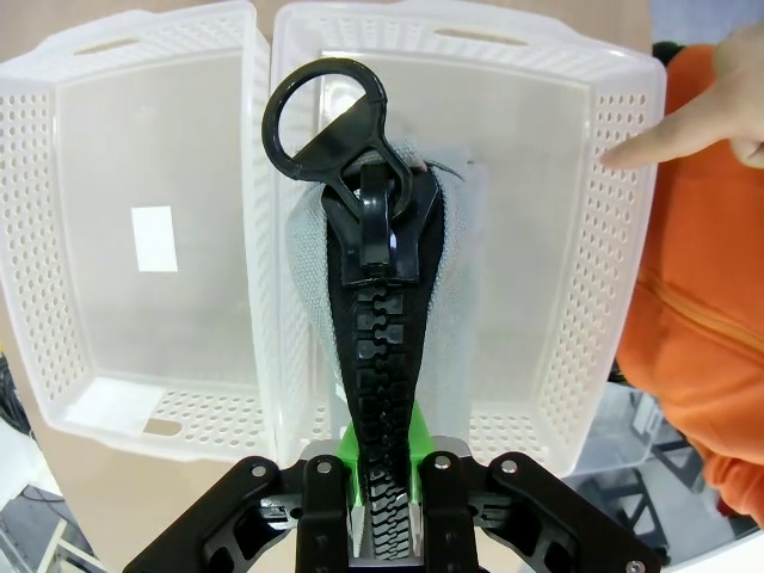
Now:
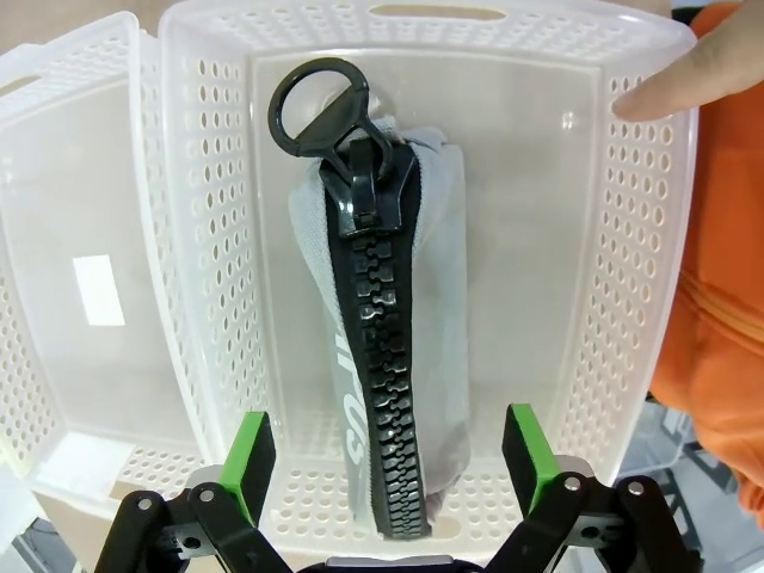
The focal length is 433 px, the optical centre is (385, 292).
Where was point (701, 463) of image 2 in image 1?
[669, 464]
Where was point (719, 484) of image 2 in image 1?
[686, 483]
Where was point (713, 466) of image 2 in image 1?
[680, 465]
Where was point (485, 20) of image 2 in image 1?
[511, 46]
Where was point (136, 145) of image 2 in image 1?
[245, 107]
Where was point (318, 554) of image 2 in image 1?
hidden
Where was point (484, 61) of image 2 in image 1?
[503, 75]
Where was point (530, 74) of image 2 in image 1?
[538, 87]
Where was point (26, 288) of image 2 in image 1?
[75, 236]
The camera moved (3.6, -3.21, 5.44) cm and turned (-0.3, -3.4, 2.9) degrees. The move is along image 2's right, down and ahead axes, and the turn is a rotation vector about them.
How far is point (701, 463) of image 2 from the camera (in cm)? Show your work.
Same point in image 1: (669, 464)
Lens distortion: too large to triangulate
Depth ≈ 116.5 cm
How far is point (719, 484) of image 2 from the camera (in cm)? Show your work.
Same point in image 1: (686, 483)
Lens distortion: too large to triangulate
Depth ≈ 102.6 cm
